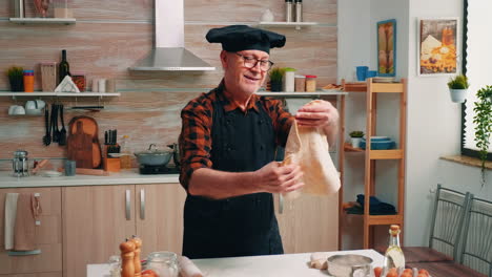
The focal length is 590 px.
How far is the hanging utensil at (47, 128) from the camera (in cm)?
432.4
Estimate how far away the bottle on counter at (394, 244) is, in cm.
182.2
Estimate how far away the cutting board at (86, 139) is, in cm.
432.0
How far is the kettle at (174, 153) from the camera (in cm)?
427.7
